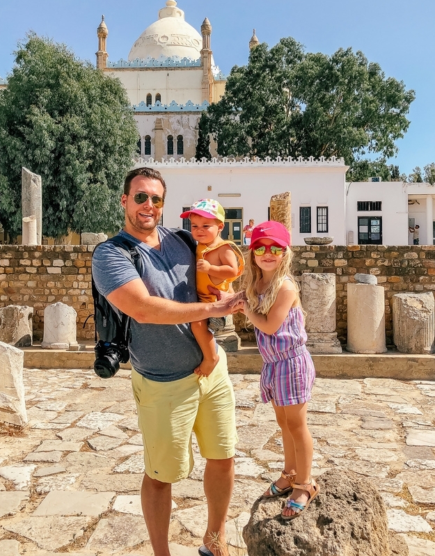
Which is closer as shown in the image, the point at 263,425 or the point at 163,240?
the point at 163,240

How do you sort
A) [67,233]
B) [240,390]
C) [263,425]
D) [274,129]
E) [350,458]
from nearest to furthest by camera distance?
[350,458] < [263,425] < [240,390] < [67,233] < [274,129]

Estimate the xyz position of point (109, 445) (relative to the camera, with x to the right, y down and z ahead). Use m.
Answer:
(-0.94, 1.46, 4.60)

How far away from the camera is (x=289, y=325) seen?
2.62 meters

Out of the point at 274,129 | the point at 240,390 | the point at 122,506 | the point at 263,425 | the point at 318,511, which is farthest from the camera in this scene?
the point at 274,129

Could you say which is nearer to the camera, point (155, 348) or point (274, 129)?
point (155, 348)

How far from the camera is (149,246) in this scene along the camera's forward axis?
7.77 ft

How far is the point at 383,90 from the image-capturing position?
30.5m

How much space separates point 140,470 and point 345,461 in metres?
1.62

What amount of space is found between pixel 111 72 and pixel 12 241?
20.9 meters

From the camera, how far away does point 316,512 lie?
2.15 metres

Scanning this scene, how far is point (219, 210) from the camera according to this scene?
2587 millimetres

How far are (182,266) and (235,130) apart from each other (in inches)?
1167

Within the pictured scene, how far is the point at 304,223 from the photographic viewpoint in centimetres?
2462

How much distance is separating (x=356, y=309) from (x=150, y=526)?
622 cm

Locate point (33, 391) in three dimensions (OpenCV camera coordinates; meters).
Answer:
(-2.29, 1.42, 6.62)

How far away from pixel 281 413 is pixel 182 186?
22.4 meters

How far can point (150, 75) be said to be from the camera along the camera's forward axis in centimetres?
3888

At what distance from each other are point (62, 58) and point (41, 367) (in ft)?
58.8

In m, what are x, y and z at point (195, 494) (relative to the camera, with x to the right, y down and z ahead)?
(-0.15, 1.49, 3.61)

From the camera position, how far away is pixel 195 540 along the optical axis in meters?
2.97

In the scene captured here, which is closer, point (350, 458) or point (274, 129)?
point (350, 458)

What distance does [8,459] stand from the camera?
4303mm
